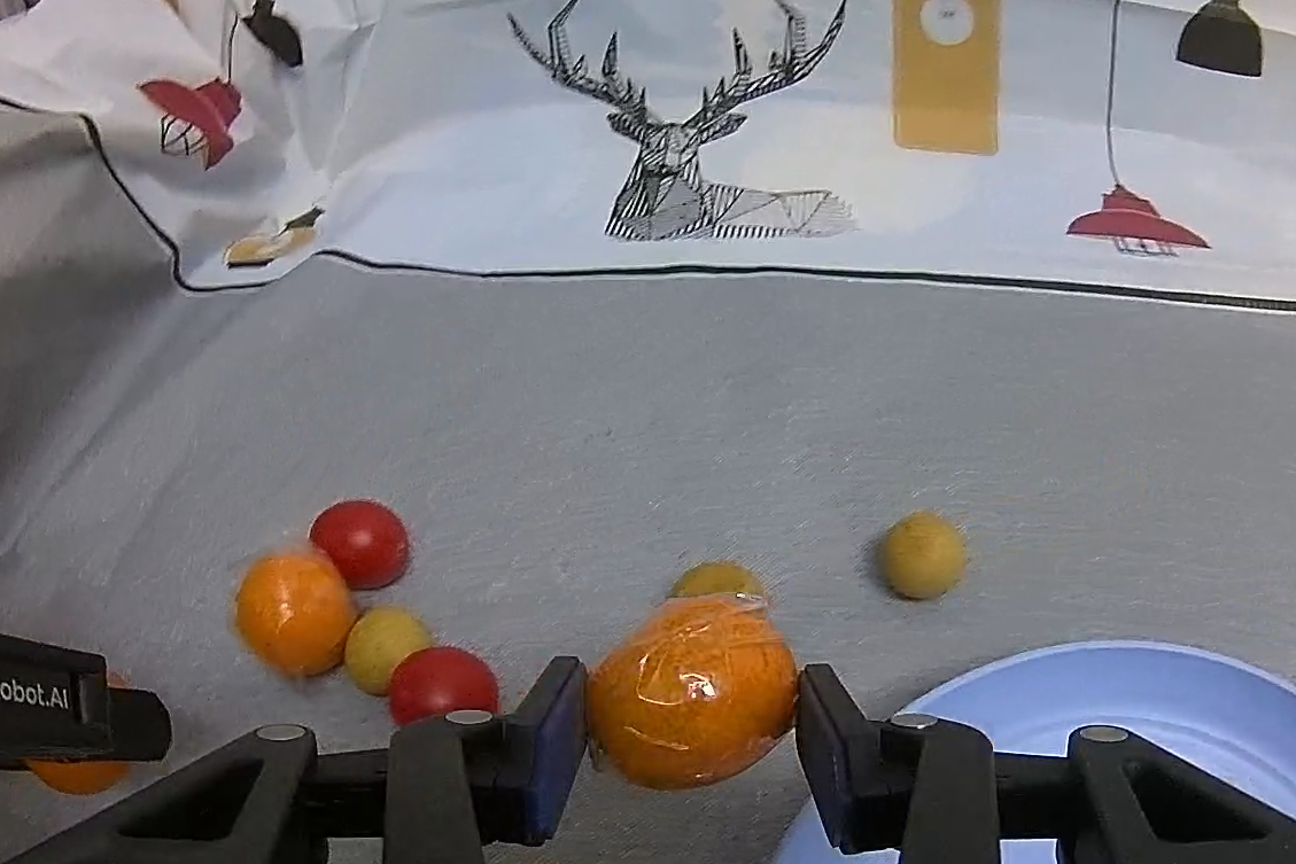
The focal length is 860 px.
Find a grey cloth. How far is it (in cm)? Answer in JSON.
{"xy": [54, 443], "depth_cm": 34.4}
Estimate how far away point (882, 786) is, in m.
0.10
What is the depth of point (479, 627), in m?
0.27
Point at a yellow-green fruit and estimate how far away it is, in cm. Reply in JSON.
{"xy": [921, 552], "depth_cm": 25.8}
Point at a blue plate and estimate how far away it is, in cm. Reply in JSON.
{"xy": [1240, 723], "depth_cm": 20.3}
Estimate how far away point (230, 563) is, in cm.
28.8
